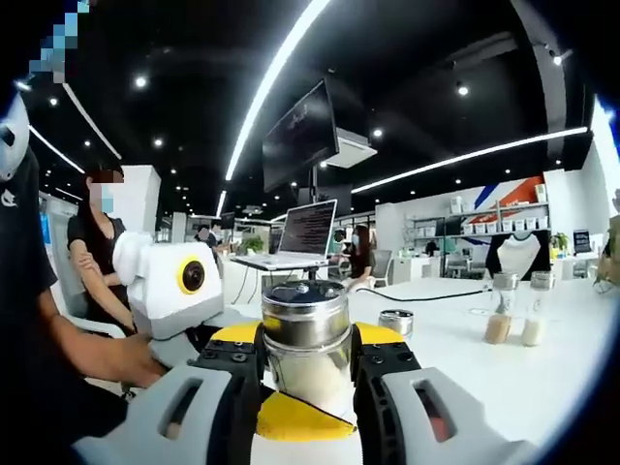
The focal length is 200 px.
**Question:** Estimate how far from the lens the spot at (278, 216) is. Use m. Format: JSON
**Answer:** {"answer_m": 6.0}

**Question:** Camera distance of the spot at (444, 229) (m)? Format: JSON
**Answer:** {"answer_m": 3.2}

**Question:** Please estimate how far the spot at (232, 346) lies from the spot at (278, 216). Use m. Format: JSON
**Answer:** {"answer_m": 6.0}

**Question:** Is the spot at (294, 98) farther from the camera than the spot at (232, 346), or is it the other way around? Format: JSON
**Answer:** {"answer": "spot at (294, 98)"}

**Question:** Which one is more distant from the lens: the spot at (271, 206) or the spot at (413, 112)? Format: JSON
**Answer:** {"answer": "spot at (271, 206)"}

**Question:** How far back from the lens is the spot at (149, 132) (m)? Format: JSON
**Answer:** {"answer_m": 2.8}

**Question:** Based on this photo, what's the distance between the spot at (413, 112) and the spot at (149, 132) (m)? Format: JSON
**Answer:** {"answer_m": 4.7}

